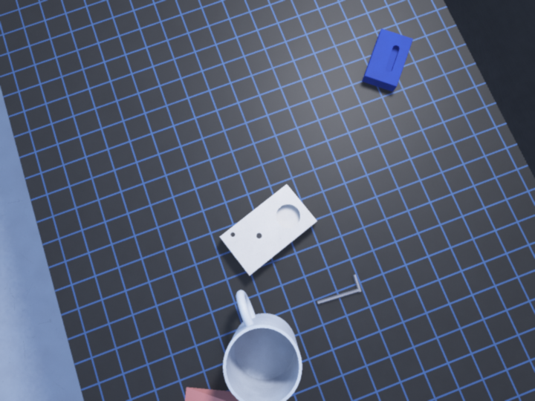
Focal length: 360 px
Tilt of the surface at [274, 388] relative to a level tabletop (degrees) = 90
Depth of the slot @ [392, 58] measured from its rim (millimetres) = 7
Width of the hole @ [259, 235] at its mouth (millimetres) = 7
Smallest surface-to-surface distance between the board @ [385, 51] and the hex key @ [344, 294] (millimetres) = 254
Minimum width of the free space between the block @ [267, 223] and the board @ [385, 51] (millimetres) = 183
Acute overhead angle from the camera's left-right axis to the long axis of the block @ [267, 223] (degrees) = 38
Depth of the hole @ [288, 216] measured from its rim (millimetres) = 7
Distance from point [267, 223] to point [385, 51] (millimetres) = 285
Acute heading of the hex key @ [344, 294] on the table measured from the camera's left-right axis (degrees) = 17
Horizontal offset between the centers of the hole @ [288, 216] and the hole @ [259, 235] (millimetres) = 44
